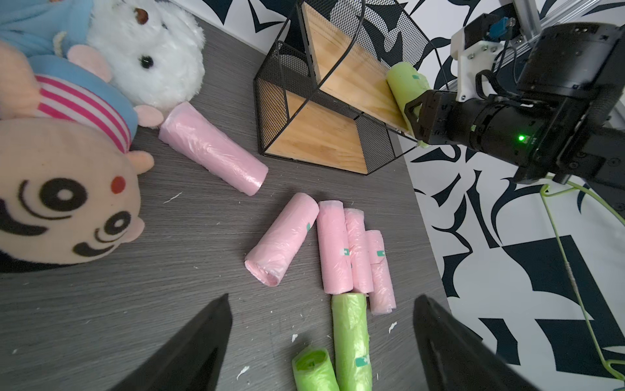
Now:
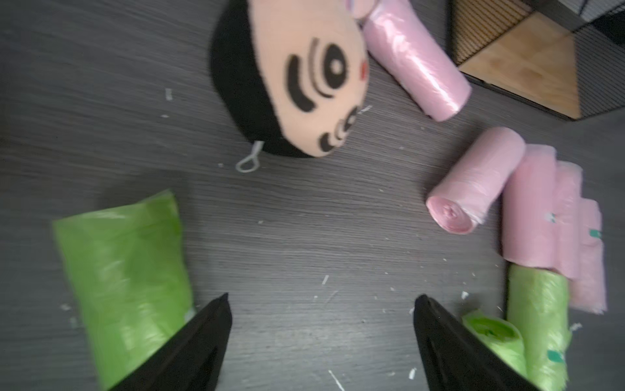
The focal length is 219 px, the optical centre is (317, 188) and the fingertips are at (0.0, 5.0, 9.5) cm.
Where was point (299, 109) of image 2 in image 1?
[24, 235]
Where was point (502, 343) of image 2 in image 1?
[313, 371]
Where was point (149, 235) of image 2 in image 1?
out of view
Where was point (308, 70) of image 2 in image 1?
[21, 206]
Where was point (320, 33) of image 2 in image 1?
[33, 175]
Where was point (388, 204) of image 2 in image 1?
[205, 278]
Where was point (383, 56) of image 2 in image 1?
[186, 153]
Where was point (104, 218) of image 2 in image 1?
out of view
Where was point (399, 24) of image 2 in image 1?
[190, 131]
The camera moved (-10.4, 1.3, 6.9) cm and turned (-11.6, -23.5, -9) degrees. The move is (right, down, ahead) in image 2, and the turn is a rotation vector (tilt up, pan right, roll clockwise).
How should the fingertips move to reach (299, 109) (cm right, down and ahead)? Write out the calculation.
Same point in image 1: (24, 235)
Lens distortion: small
Corrected for the turn = (24, 235) rotated by (11.6, 23.5, 9) degrees = (193, 156)
Disparity in x = 193 - 299 = -106 px
Pixels from centre = 193 - 317 = -124 px
Depth = (focal length * move right - pixels from centre * move ahead) / disparity = (219 * (-10.4) - (-124) * 6.9) / (-106) = (-2277.6 - (-855.6)) / (-106) = -1422 / (-106) = 13.4 cm
Right of the camera ~ -1.1 cm
Down from the camera ~ -4.5 cm
Offset = (right, down, depth) - fingertips = (-1.1, -4.5, 13.4) - (0.0, 5.0, 9.5) = (-1.1, -9.5, 3.9) cm
Would the fingertips close on that exact spot? no
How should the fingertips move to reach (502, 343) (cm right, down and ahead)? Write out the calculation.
Same point in image 1: (313, 371)
Lens distortion: small
Corrected for the turn = (313, 371) rotated by (11.6, 23.5, 9) degrees = (377, 317)
Disparity in x = 377 - 502 = -125 px
Pixels from centre = 377 - 317 = 60 px
Depth = (focal length * move right - pixels from centre * move ahead) / disparity = (219 * (-10.4) - 60 * 6.9) / (-125) = (-2277.6 - 414) / (-125) = -2691.6 / (-125) = 21.5 cm
Right of the camera ~ 18.2 cm
Down from the camera ~ 14.3 cm
Offset = (right, down, depth) - fingertips = (18.2, 14.3, 21.5) - (0.0, 5.0, 9.5) = (18.2, 9.3, 12.0) cm
Would the fingertips close on that exact spot? no
